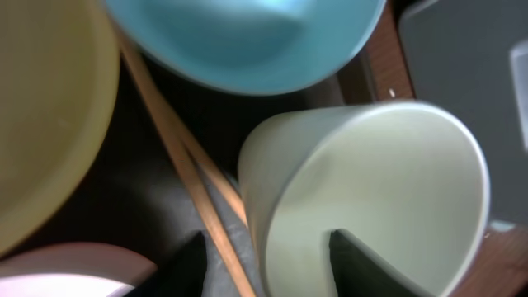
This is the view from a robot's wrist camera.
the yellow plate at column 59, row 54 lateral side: Left
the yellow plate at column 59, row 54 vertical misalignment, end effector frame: 58 mm up
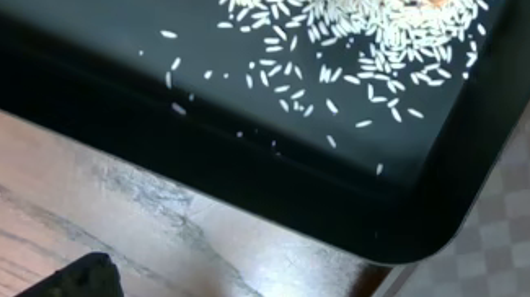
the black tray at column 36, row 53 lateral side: Left
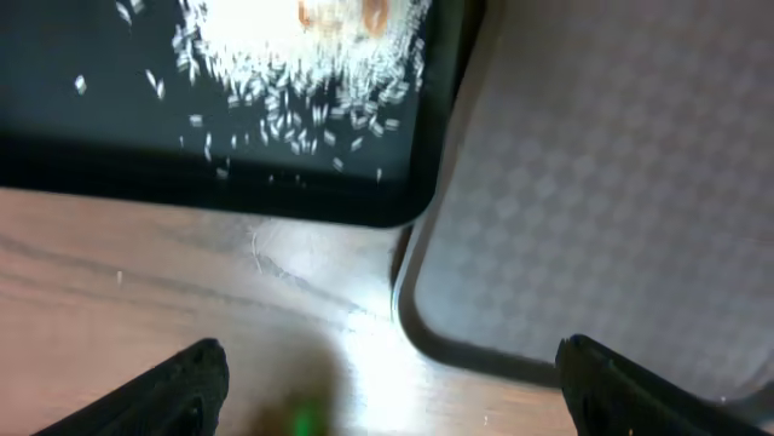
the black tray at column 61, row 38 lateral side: Left
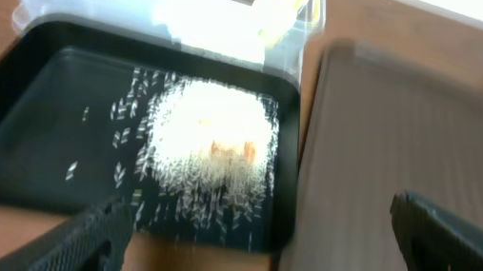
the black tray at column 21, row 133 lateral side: Left
